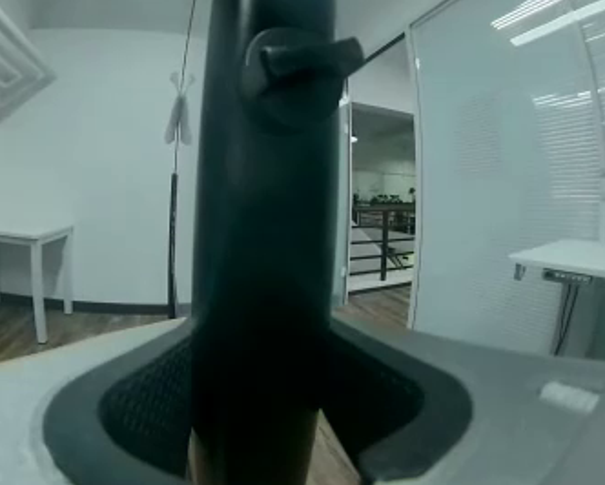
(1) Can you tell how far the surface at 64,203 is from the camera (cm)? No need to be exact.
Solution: Approximately 176 cm.
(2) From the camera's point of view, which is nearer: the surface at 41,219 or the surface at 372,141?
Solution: The surface at 41,219.
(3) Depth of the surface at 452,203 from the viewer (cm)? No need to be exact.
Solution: Approximately 167 cm.
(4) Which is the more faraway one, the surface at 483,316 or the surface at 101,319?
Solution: The surface at 101,319.
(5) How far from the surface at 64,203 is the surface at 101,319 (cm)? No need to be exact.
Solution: Approximately 103 cm.
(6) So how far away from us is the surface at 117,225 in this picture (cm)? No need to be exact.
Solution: Approximately 198 cm.
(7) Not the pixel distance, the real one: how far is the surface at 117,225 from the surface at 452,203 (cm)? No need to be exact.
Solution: Approximately 251 cm.
